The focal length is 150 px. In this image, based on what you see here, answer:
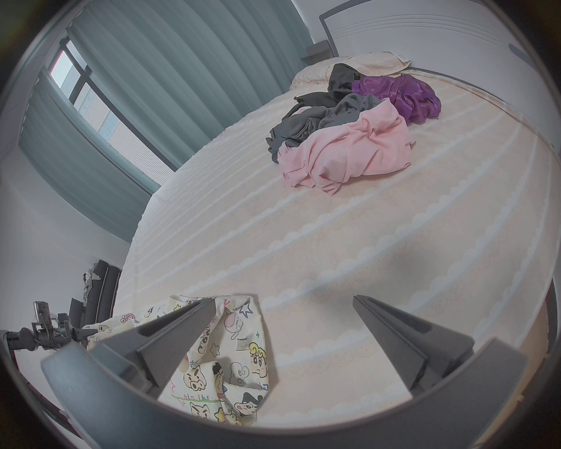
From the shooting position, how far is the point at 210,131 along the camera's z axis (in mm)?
1176

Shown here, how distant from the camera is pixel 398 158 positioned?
0.593 feet

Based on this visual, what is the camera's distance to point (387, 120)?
18.4 cm

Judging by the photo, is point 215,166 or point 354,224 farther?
point 215,166

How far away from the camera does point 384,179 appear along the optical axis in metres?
0.20

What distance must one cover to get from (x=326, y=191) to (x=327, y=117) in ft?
0.54

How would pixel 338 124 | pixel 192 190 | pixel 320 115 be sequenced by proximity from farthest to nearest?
pixel 192 190 → pixel 320 115 → pixel 338 124

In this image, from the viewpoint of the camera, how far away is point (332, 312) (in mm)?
154

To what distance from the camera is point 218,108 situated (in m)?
1.05

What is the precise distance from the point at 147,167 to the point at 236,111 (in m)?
1.12

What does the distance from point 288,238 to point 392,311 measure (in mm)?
180

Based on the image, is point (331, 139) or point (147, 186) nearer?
point (331, 139)

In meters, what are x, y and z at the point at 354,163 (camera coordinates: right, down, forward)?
(0.107, -0.087, 0.194)

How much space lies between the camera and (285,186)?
0.30m

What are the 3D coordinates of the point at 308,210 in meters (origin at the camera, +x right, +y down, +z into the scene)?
(0.047, -0.024, 0.243)

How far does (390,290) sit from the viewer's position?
136 millimetres

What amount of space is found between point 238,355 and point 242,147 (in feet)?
2.02

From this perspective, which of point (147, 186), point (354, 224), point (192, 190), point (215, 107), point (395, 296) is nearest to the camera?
point (395, 296)

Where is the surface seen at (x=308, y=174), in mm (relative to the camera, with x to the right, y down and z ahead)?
(50, -90, 259)

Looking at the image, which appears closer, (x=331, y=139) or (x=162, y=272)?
(x=331, y=139)

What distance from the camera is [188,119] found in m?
1.04

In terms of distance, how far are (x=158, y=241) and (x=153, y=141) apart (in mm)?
1316

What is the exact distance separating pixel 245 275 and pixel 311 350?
14.4cm
